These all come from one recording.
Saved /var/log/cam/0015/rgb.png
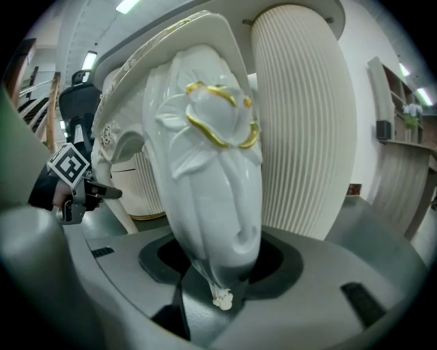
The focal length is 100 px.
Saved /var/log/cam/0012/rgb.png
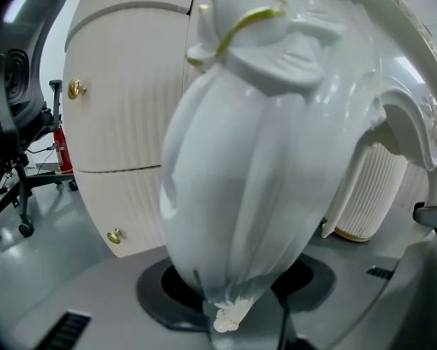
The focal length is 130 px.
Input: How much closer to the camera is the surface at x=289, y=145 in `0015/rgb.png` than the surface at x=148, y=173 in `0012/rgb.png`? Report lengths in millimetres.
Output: 119mm
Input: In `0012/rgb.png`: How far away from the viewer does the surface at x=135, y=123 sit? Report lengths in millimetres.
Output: 250mm
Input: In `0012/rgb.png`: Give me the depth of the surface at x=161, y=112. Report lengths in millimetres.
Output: 242mm
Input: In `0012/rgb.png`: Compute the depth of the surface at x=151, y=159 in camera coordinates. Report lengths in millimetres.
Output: 284mm
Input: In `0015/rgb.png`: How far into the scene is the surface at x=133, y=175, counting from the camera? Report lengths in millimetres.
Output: 345mm
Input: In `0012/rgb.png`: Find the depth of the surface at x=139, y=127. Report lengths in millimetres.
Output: 254mm
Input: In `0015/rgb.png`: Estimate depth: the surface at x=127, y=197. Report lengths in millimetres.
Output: 371mm
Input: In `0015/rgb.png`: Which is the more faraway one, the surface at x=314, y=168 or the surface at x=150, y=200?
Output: the surface at x=150, y=200
